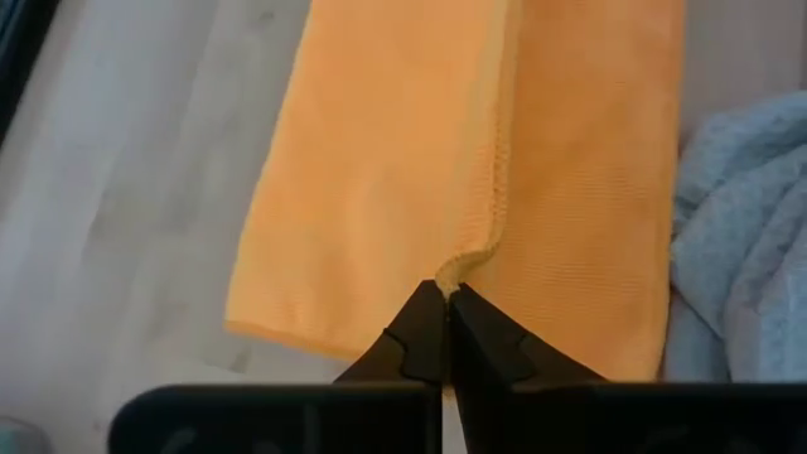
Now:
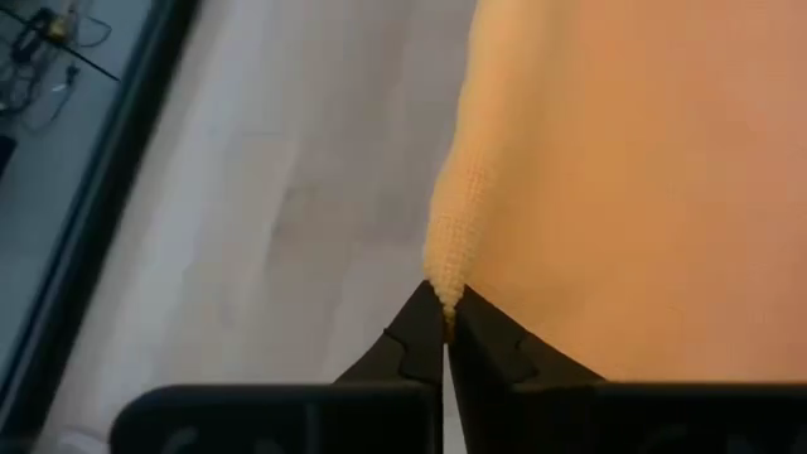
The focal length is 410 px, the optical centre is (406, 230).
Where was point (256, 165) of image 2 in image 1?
[81, 175]
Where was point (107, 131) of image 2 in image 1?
out of view
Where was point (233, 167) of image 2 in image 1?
[64, 176]
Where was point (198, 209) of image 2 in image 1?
[34, 212]
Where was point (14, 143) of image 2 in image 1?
out of view
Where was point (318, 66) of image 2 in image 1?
[132, 92]
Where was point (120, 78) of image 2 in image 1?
out of view
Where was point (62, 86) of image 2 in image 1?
out of view
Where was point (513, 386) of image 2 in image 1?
on the gripper
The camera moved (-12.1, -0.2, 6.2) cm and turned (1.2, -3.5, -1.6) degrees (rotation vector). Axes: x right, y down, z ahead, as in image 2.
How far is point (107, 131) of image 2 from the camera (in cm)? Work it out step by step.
Same point in image 1: out of view, so can't triangulate
Estimated depth ≈ 24.8 cm
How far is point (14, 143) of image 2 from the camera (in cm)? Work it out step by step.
Same point in image 1: out of view, so can't triangulate
Estimated depth ≈ 175.3 cm
